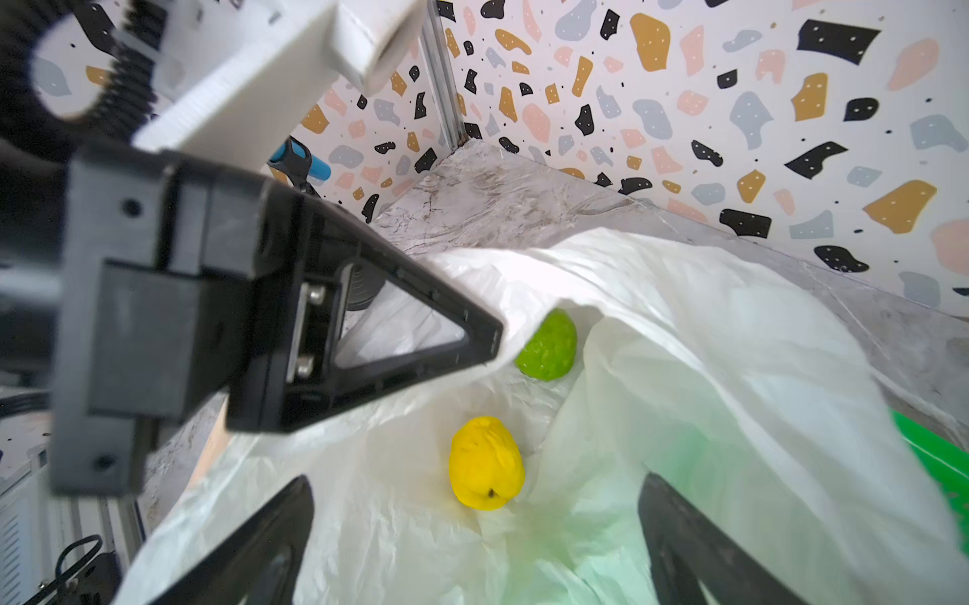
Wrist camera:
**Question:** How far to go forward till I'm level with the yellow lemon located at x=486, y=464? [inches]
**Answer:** Approx. 5.5 in.

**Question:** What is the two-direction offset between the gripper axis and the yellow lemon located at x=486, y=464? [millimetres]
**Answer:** It's 11 mm right and 163 mm down.

